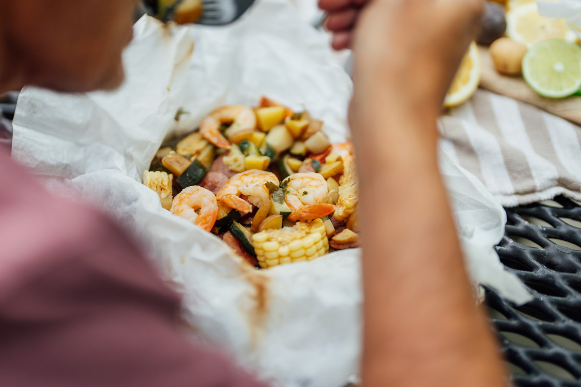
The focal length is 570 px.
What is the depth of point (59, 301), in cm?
18.0
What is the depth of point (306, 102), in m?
0.466
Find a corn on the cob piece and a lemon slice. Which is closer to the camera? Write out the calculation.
Corn on the cob piece: at (290, 243), depth ~ 34.8 cm
Lemon slice: at (465, 79), depth ~ 45.0 cm
Comparison: 34.8 < 45.0
Closer to the camera: corn on the cob piece
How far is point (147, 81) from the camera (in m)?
0.427
